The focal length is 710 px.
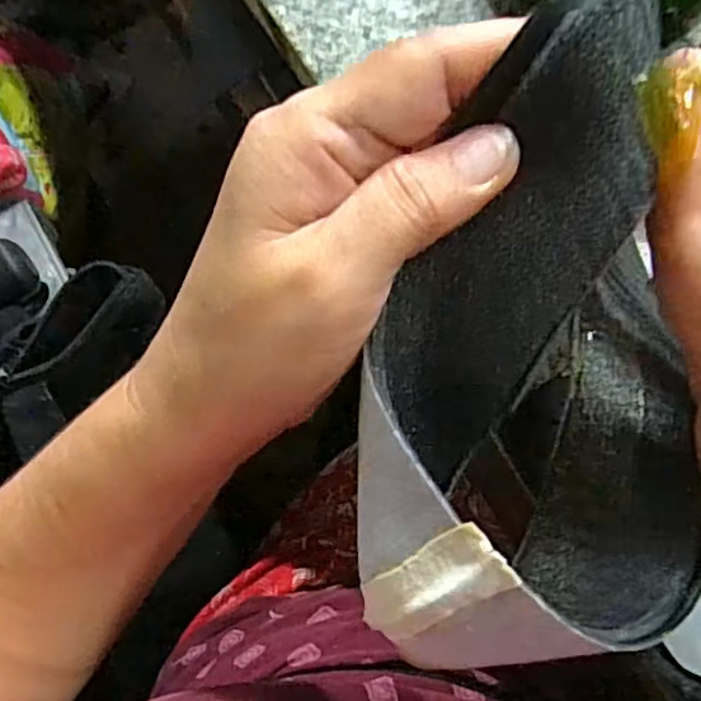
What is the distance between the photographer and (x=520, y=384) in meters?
0.19

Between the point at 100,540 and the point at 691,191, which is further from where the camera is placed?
the point at 100,540

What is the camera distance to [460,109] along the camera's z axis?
17.8 cm

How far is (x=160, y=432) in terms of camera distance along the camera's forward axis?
0.20 meters

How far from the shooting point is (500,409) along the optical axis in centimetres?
19.6

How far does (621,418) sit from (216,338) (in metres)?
0.13

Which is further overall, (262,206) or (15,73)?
(15,73)

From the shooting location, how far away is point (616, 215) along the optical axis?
0.18 m

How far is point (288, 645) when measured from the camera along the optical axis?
36.9 centimetres

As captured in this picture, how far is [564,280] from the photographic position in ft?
0.60

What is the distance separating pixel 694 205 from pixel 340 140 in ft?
0.28

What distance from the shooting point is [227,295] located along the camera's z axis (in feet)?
0.57

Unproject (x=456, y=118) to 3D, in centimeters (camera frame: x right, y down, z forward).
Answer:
(2.5, -5.4, 17.9)

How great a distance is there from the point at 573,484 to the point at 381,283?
10.1 cm

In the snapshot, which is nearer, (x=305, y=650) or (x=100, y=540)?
(x=100, y=540)

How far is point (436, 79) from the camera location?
170 millimetres

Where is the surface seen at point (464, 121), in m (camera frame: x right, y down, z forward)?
(0.027, -0.054, 0.180)

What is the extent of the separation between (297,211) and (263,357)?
35mm

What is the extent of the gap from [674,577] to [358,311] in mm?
119

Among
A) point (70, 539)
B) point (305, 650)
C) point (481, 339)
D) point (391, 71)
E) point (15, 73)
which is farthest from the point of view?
point (15, 73)

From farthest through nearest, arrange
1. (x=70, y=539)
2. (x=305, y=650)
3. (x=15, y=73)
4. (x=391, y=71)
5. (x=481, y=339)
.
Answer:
1. (x=15, y=73)
2. (x=305, y=650)
3. (x=70, y=539)
4. (x=481, y=339)
5. (x=391, y=71)

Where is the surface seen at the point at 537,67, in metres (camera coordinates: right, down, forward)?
(0.041, -0.062, 0.169)
